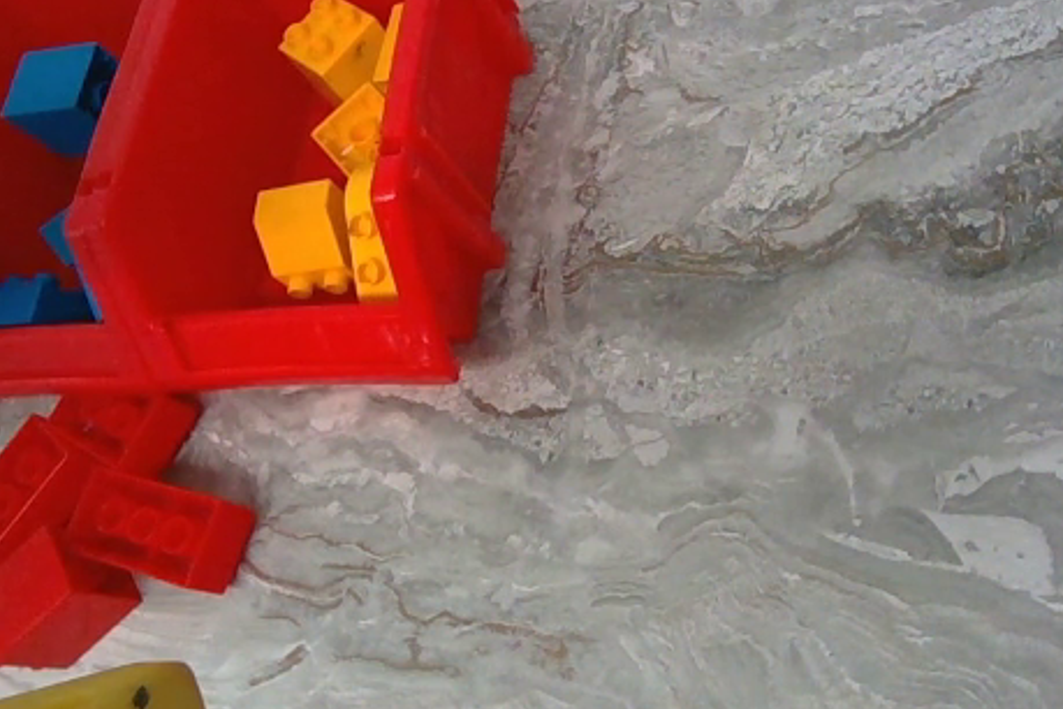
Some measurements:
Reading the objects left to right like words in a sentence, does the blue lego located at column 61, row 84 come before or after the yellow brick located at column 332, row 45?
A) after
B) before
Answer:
B
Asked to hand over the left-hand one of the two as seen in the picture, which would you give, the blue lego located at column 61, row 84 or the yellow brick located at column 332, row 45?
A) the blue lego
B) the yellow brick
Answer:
A
